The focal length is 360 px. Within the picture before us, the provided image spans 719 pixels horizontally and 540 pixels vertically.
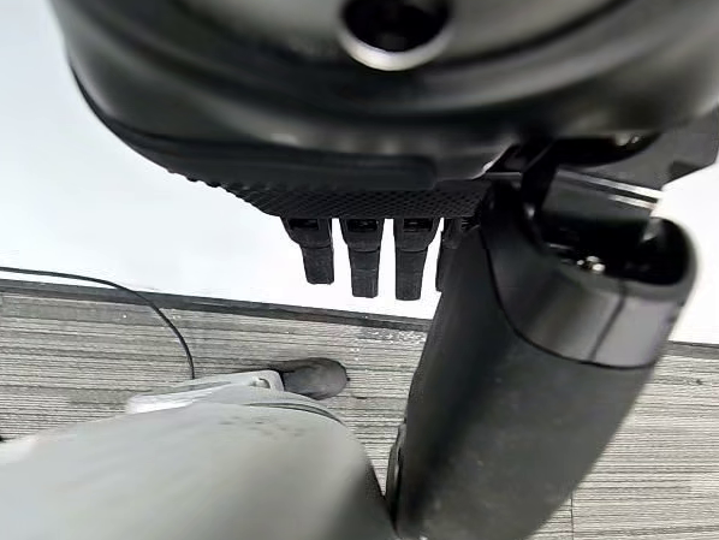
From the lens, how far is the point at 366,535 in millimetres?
92

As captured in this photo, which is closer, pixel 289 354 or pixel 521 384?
pixel 521 384

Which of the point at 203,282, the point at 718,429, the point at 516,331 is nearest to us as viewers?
the point at 516,331

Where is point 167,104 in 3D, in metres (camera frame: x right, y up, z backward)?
(-0.032, 0.028, -0.064)

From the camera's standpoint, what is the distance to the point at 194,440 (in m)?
0.108

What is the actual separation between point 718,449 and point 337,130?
110.8cm

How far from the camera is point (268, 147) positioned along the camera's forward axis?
2.66 inches

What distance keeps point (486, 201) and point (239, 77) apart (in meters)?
0.044

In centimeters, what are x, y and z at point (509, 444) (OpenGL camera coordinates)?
(2.8, -3.3, -6.6)

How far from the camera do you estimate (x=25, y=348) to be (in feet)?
1.912

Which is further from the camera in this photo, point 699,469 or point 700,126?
point 699,469

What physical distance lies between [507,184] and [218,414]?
117mm

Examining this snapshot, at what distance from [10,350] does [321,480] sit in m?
0.712

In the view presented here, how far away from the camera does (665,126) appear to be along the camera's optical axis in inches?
2.14

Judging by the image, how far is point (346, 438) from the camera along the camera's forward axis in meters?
0.111

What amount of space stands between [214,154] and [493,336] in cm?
6.0

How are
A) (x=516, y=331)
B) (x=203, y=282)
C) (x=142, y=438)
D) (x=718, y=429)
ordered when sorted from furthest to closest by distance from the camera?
(x=718, y=429), (x=203, y=282), (x=142, y=438), (x=516, y=331)

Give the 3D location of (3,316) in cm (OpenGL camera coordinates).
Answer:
(-54.5, -7.3, -58.9)

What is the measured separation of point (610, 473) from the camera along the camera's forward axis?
67.5cm

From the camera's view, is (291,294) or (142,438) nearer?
(142,438)

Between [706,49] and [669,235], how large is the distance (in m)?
0.027

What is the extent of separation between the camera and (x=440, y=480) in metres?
0.076

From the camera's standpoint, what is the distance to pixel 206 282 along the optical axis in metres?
0.575
